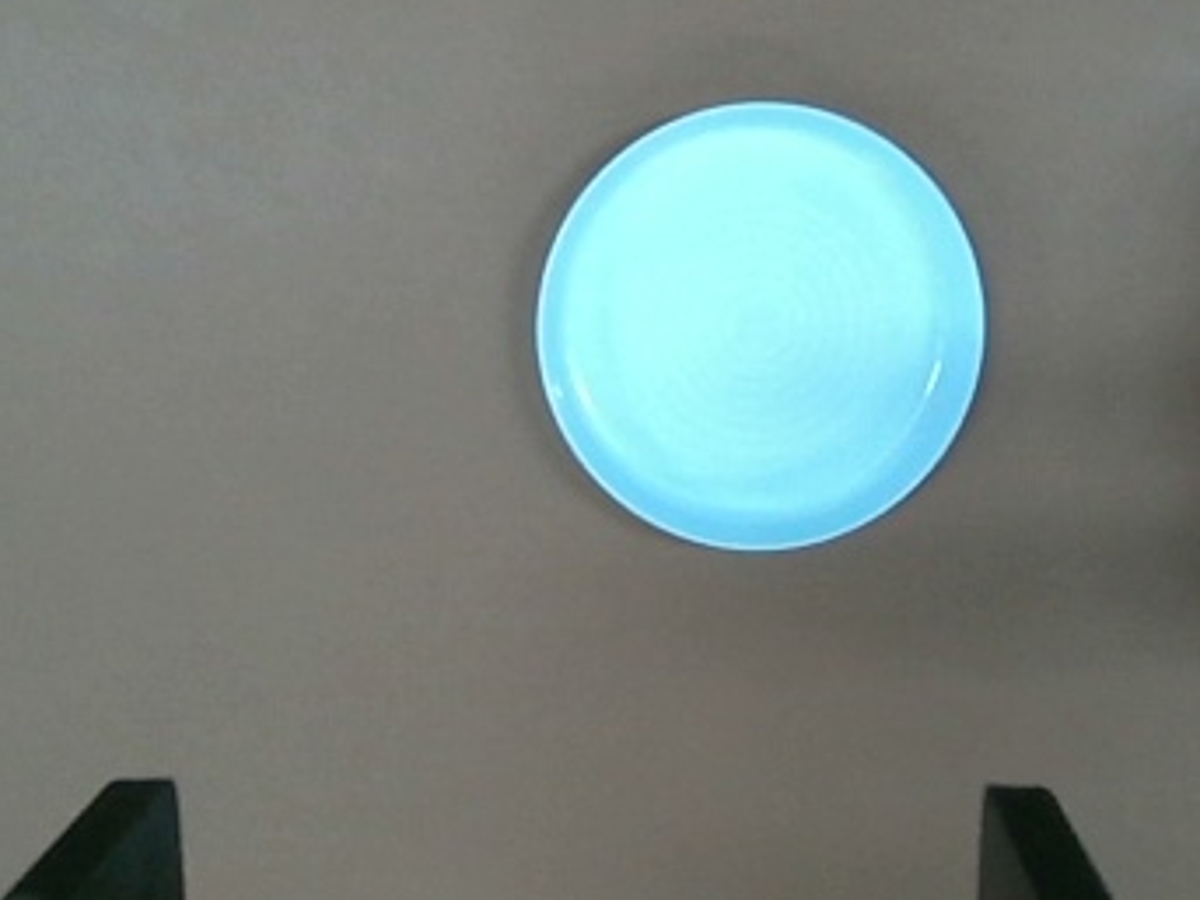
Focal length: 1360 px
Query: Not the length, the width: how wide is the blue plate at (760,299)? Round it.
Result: 19 centimeters
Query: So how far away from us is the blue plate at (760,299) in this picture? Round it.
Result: 57 centimeters
